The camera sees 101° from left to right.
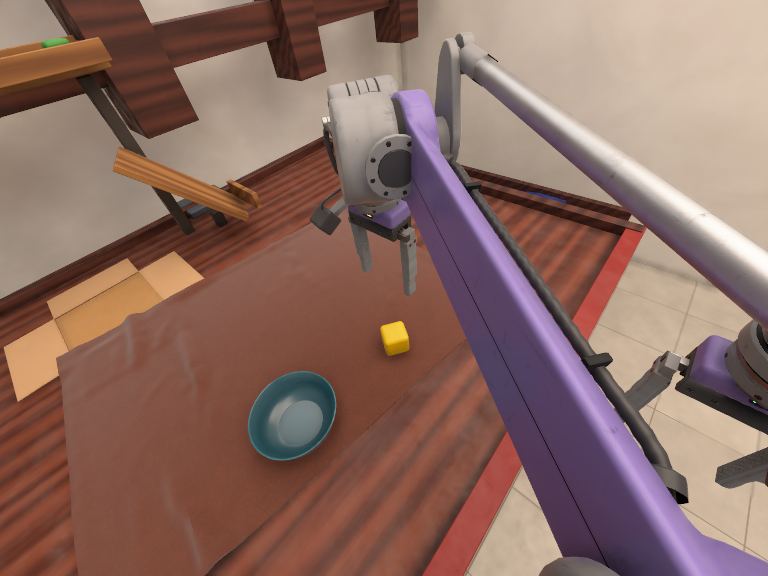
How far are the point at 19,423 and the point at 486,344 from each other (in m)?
0.957

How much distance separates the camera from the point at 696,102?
1269 millimetres

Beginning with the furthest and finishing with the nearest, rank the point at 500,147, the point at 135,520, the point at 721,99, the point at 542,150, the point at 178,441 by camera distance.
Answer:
the point at 500,147 → the point at 542,150 → the point at 721,99 → the point at 178,441 → the point at 135,520

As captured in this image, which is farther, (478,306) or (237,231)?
(237,231)

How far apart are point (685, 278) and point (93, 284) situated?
2558mm

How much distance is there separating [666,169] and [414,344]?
5.307 feet

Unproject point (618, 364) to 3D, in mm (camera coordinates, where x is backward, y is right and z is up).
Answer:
(-1393, 1036, -338)

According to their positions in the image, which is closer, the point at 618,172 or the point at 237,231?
the point at 618,172

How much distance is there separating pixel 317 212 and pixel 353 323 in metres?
0.394

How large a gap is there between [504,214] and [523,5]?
3.990 feet

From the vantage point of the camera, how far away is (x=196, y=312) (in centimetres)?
79.3

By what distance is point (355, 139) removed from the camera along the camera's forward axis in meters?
0.222

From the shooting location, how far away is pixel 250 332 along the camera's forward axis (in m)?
0.731

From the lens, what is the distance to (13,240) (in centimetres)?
106.6

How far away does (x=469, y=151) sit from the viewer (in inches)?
81.29

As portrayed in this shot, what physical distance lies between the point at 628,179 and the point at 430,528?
1.682ft

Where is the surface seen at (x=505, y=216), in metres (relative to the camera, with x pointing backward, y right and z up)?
(-0.932, 0.359, 0.211)

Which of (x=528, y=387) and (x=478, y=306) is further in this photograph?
(x=478, y=306)

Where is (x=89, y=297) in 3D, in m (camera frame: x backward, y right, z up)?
(-0.873, -0.815, -0.026)

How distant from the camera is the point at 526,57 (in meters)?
1.553

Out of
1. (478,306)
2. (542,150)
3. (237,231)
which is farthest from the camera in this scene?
(542,150)

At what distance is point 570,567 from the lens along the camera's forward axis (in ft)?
0.296

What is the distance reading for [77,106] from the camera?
41.13 inches
